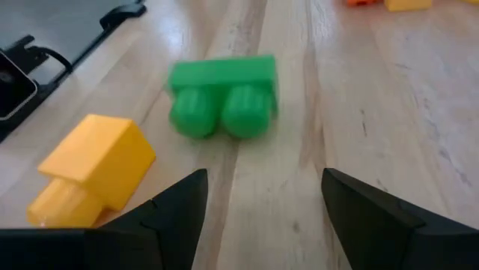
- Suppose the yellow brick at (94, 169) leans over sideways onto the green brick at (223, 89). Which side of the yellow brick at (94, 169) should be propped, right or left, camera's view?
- right
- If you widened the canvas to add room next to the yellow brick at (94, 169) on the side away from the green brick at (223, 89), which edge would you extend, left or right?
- left
